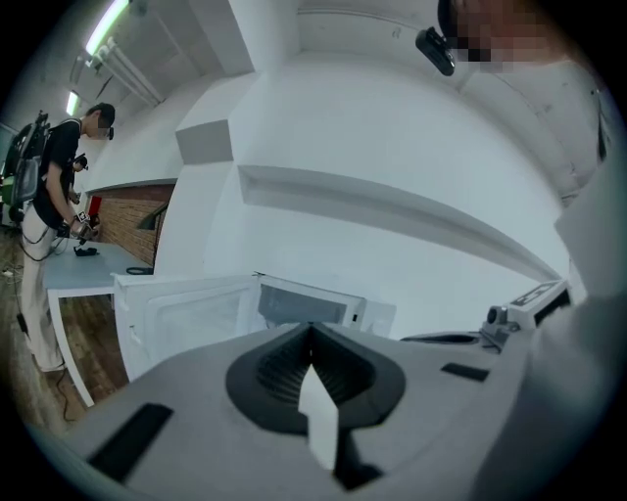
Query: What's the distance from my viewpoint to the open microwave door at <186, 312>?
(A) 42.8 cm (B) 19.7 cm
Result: B
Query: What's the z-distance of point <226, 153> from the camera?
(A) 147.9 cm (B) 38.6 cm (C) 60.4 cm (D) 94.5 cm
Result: C
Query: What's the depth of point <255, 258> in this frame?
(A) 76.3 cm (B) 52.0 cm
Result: A
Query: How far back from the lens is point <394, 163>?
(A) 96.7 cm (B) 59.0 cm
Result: B
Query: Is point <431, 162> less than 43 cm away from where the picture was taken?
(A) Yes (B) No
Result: B
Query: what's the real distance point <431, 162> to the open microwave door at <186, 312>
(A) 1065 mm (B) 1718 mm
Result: A
